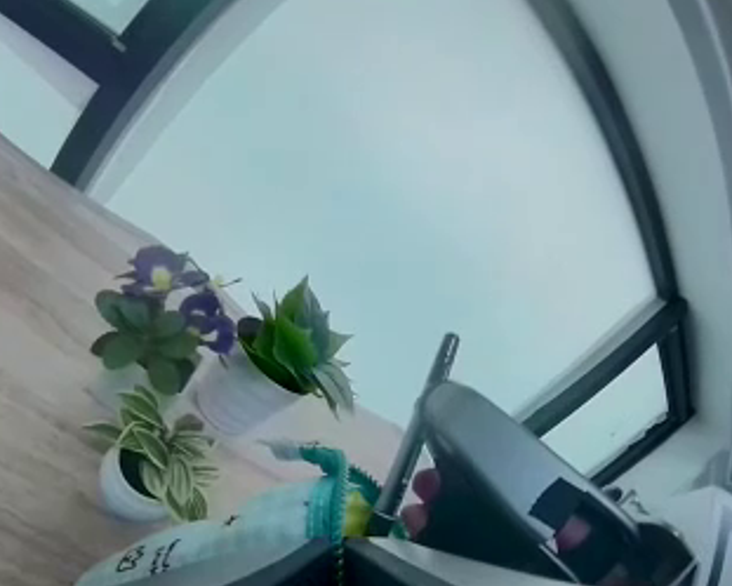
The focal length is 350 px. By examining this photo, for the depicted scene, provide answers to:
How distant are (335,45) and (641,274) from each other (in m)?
1.273

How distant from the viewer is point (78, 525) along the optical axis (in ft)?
0.498

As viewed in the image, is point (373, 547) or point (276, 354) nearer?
point (373, 547)

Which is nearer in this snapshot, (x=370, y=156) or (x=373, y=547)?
(x=373, y=547)

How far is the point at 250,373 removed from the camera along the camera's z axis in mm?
303

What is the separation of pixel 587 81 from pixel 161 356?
1189 millimetres

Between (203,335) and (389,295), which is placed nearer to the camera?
(203,335)

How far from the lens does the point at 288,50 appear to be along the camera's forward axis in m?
0.763

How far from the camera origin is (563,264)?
3.697 ft

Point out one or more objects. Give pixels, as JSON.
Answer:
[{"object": "pen", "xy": [410, 450]}]

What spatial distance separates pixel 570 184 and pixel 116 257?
1.157m

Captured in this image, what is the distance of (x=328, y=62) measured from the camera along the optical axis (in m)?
0.792

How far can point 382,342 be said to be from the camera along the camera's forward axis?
1.102 m

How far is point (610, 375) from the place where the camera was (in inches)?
49.82

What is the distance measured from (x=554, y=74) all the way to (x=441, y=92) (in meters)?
0.343

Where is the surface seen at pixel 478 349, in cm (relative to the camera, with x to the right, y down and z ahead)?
(38.9, 18.5, 119.1)

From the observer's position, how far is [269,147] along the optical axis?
2.742ft

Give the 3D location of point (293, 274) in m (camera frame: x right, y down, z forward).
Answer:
(-0.198, -0.055, 0.965)
